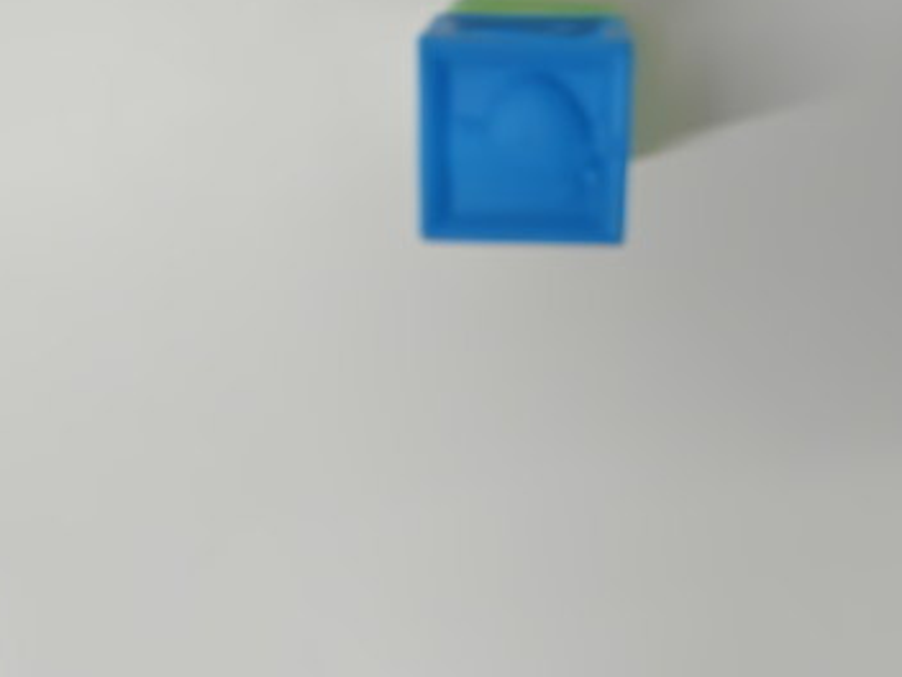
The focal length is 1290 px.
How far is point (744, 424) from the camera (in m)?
0.46
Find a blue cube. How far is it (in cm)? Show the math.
Pixel: (529, 96)
Edge pixels: (421, 128), (629, 128)
Apparent size = 629 − 421 = 208 px
Actual size ≈ 5.3 cm
Depth = focal length × actual size / apparent size = 1290 × 5.3 / 208 = 32.9 cm
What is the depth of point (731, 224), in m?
0.44
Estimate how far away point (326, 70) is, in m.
0.43
